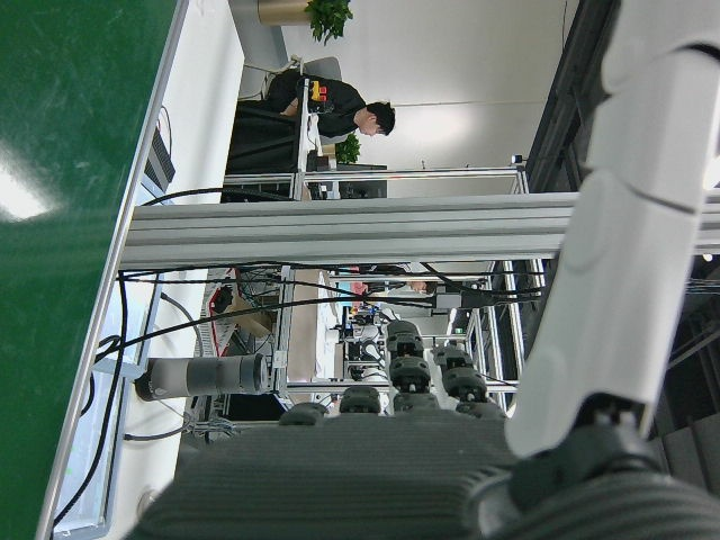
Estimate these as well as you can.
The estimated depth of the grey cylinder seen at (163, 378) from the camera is 96.3 centimeters.
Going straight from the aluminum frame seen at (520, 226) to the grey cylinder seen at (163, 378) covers 74.5 centimeters.
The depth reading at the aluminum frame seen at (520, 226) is 47.3 centimeters.
